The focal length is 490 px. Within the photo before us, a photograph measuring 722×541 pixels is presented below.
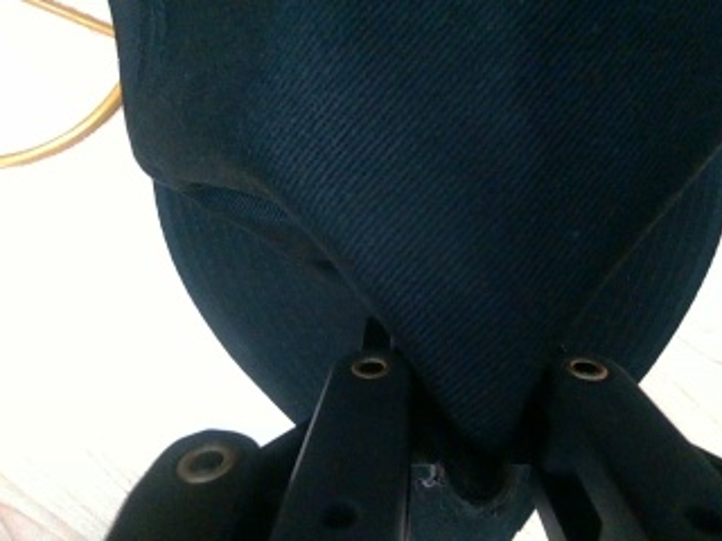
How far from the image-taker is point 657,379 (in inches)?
8.34

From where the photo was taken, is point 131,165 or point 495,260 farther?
point 131,165

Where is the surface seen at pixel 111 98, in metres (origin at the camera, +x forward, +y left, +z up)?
(0.219, 0.107, 0.074)

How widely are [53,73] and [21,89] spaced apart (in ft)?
0.05

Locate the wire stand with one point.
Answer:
(39, 147)

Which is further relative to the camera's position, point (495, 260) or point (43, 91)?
point (43, 91)

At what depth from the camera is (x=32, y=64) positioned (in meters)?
0.22

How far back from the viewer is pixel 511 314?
7.9 cm

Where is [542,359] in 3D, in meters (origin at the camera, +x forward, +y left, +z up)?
(0.079, -0.030, -0.015)

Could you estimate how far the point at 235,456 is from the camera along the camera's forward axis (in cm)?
6.2

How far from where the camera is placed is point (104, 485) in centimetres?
23.1

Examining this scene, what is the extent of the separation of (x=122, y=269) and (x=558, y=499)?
0.21m

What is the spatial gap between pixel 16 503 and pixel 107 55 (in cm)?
20.4

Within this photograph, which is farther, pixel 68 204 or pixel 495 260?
pixel 68 204

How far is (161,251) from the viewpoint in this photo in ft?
0.73

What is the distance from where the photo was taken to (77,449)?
231mm

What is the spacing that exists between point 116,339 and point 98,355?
1.1 centimetres

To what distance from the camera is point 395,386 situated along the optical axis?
0.07m
